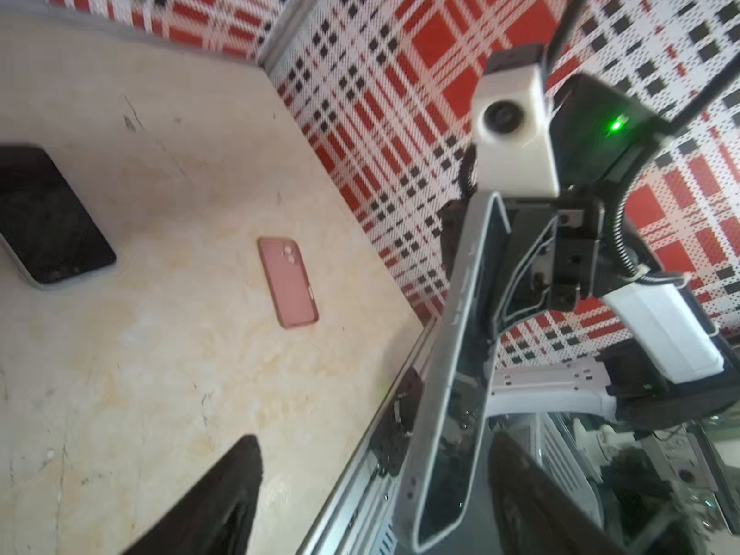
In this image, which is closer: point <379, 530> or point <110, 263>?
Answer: point <110, 263>
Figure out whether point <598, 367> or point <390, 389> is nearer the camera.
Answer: point <598, 367>
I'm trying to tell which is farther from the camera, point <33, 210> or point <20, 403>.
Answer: point <33, 210>
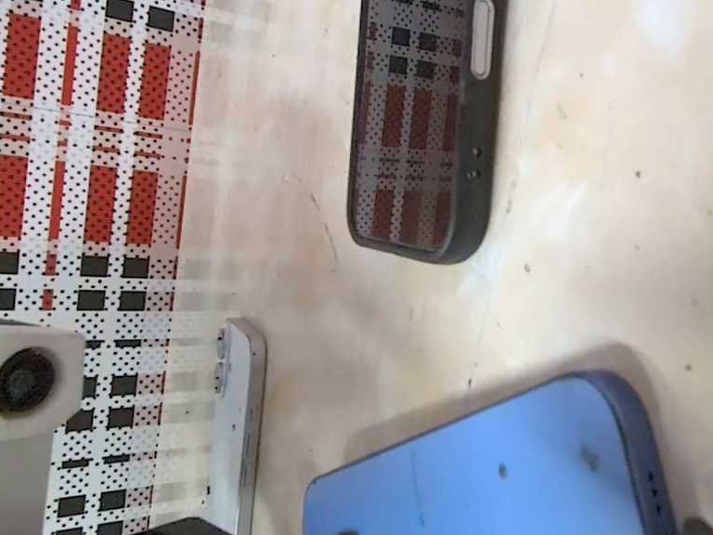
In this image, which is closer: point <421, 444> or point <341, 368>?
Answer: point <421, 444>
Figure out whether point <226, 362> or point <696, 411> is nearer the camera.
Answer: point <696, 411>
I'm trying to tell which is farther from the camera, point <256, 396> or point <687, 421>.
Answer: point <256, 396>
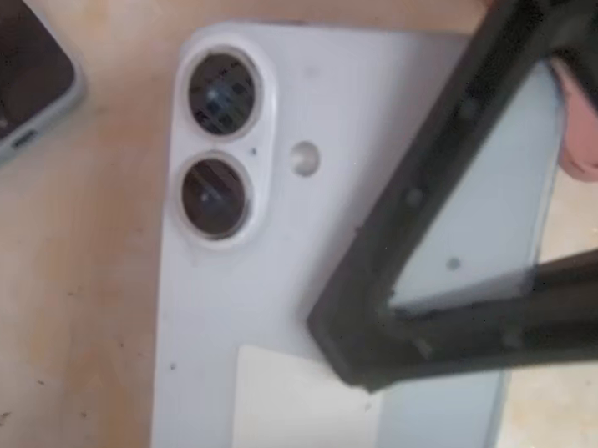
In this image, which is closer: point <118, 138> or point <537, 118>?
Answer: point <537, 118>
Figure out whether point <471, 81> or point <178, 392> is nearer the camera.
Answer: point <471, 81>
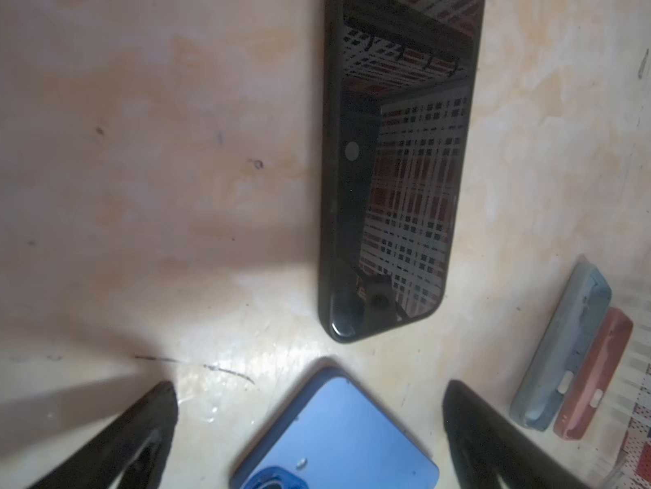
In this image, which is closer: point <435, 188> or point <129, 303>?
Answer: point <129, 303>
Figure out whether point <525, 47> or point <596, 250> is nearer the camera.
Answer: point <525, 47>
